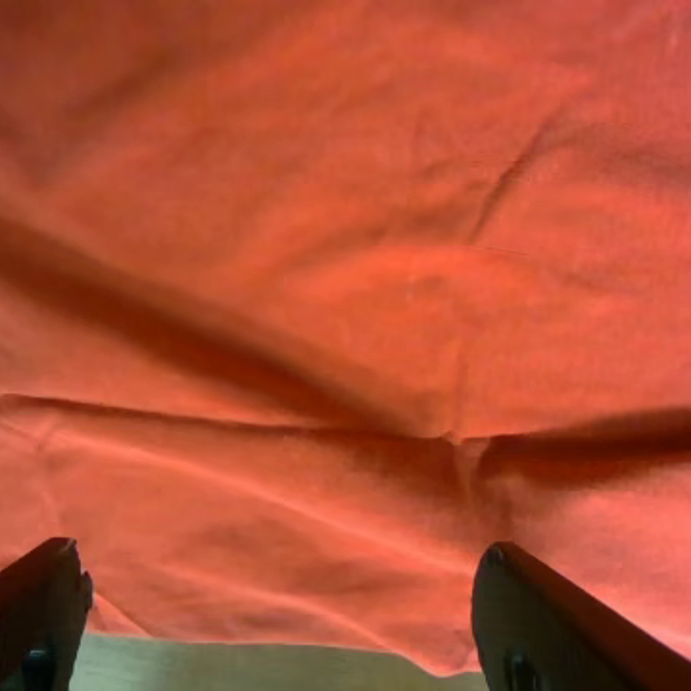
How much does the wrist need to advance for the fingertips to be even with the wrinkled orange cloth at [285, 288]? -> 12.1 centimetres
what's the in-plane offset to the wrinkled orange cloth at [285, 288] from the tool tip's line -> right 0.1 centimetres and up 0.3 centimetres
